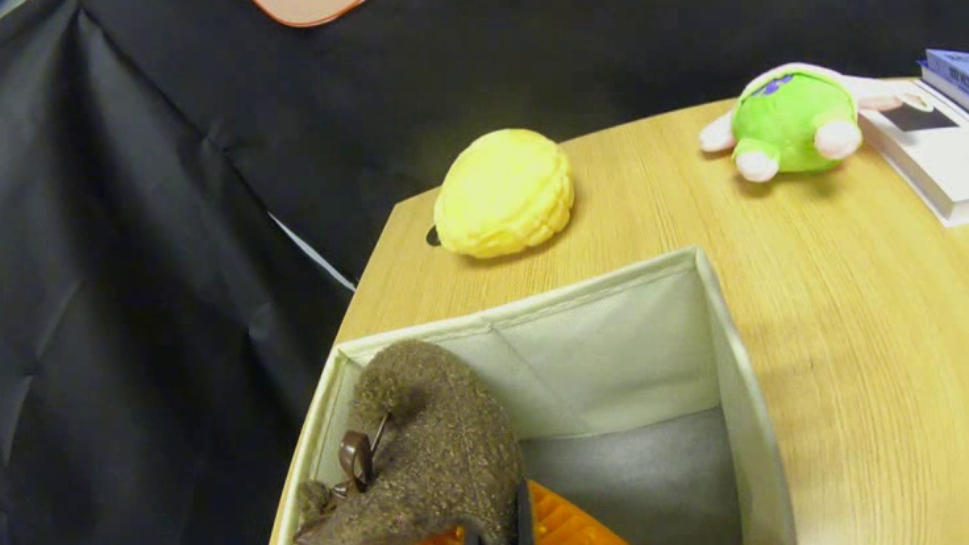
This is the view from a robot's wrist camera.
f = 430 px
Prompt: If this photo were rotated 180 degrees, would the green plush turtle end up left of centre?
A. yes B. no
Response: A

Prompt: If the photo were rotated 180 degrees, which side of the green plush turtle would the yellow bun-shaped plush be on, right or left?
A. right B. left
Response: A

